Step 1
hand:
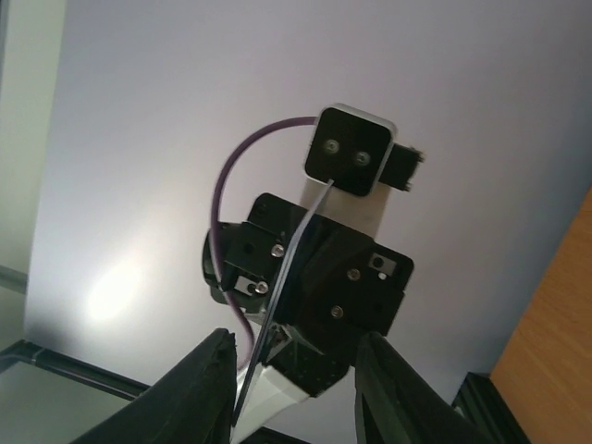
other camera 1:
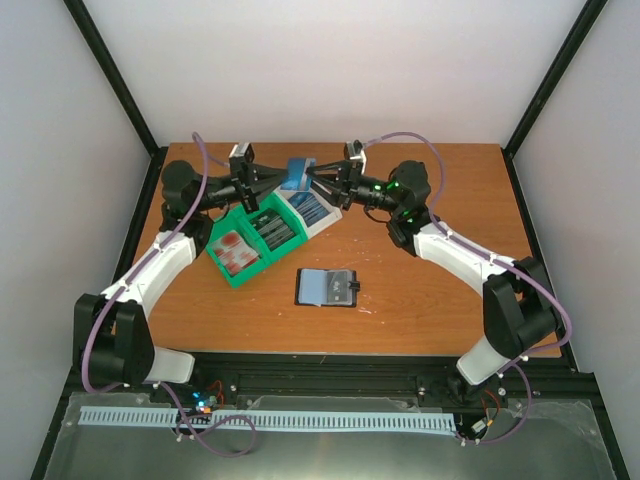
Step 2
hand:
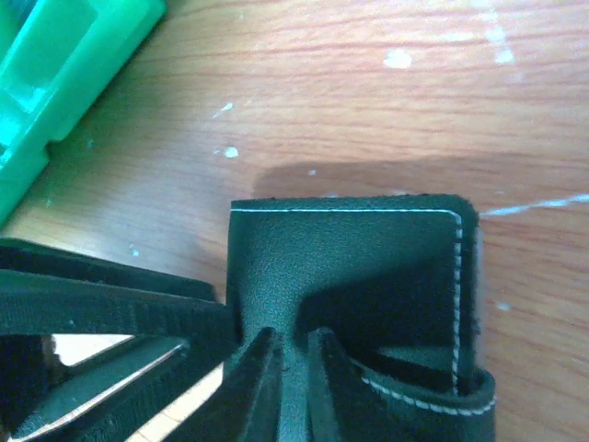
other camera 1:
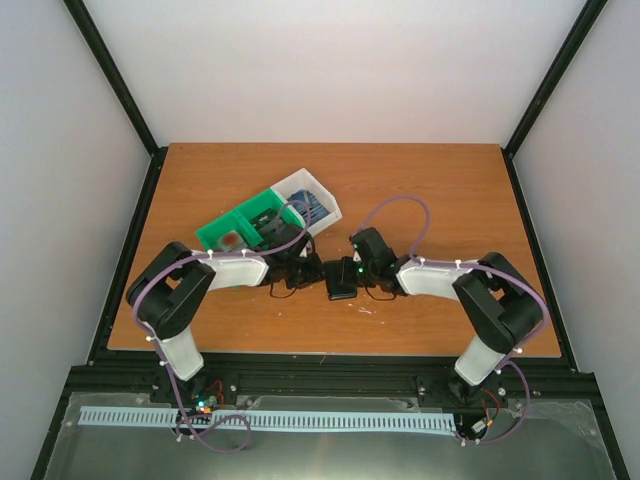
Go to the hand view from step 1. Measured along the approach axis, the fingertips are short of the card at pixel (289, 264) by 5.1 cm.
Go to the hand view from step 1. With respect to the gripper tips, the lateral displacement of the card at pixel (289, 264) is 0.5 cm to the left.
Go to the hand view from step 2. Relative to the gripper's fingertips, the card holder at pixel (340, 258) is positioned 1.0 cm to the right, 2.2 cm up and 0.8 cm forward.
